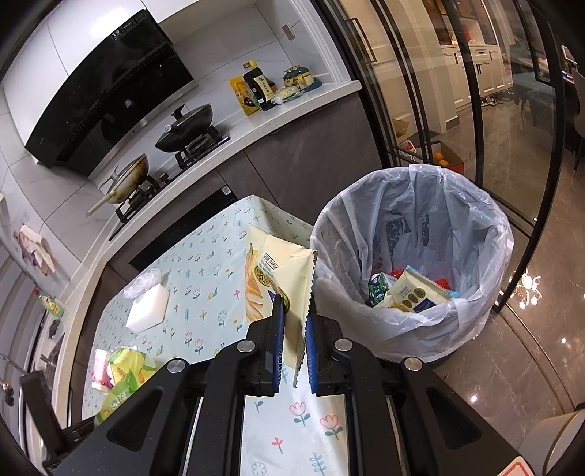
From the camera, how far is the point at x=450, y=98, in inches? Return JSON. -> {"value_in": 55.7}
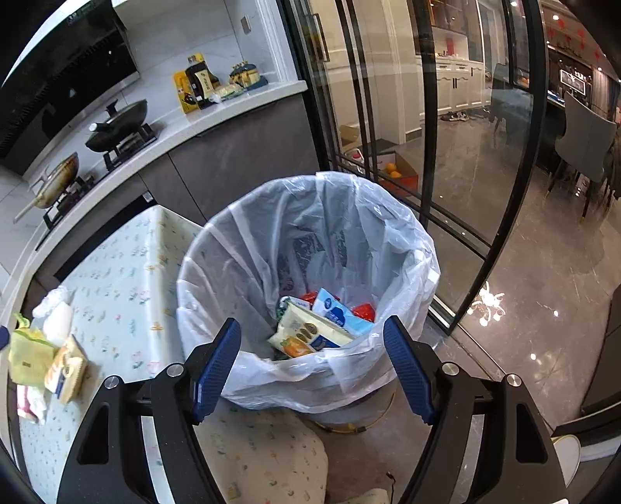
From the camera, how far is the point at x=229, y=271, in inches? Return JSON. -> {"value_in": 12.2}
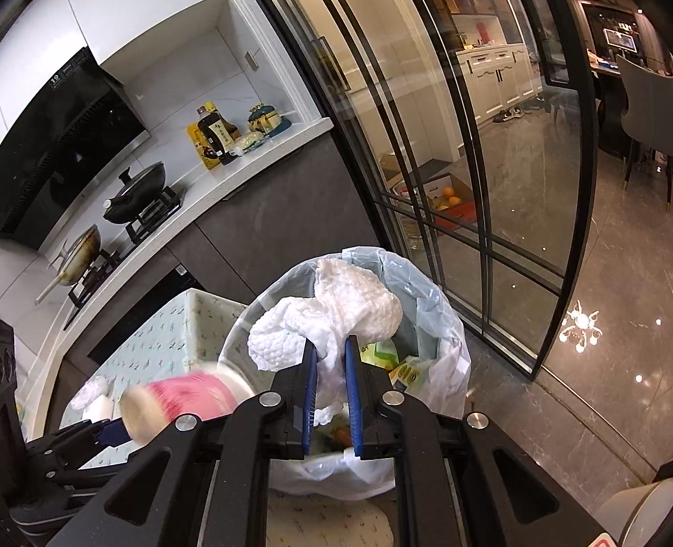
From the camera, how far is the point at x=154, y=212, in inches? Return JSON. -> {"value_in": 35.4}
